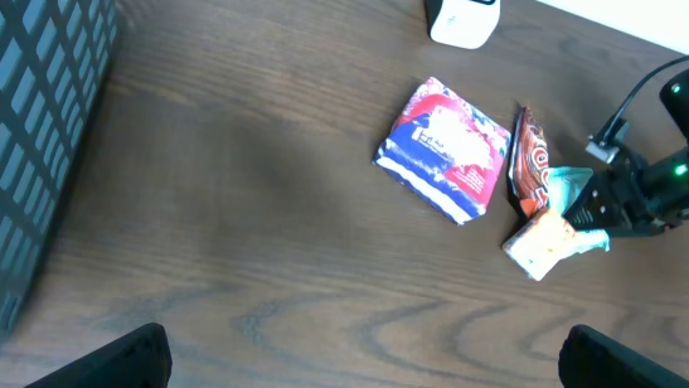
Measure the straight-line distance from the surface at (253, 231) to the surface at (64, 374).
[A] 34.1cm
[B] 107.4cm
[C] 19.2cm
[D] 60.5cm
A
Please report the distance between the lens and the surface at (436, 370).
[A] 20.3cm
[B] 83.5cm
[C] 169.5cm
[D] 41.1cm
D
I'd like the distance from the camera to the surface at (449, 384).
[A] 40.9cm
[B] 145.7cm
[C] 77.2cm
A
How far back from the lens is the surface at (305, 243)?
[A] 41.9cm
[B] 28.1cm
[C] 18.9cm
A
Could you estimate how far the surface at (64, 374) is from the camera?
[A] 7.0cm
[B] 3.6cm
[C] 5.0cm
A
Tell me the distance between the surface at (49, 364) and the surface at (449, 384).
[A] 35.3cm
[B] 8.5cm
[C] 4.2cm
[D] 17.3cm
A
